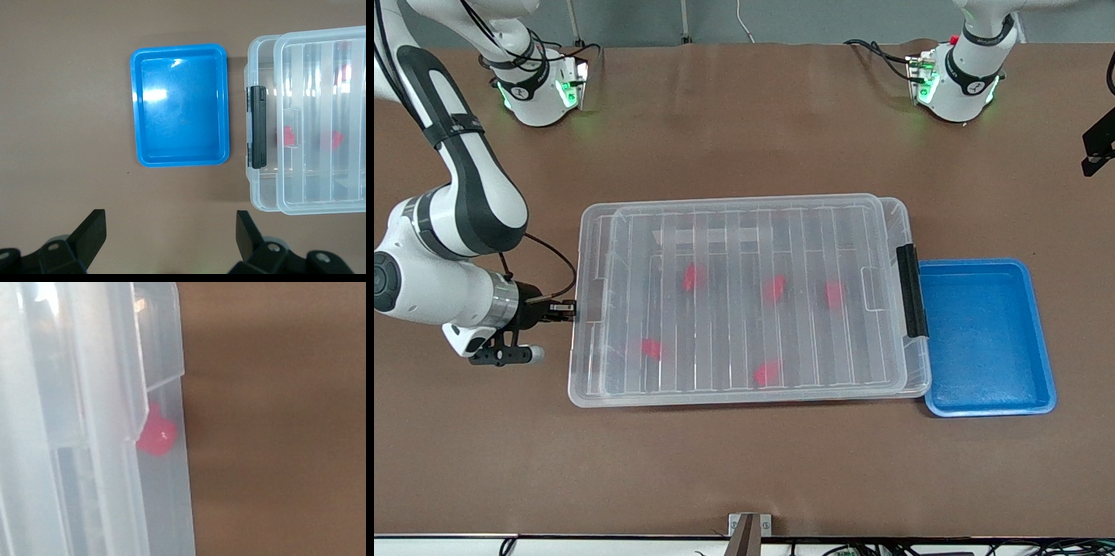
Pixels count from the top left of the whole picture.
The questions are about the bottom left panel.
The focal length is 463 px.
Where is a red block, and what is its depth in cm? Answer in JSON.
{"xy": [155, 432], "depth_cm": 30.5}
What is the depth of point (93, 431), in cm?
17.1
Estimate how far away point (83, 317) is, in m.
0.160
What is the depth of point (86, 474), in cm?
19.2
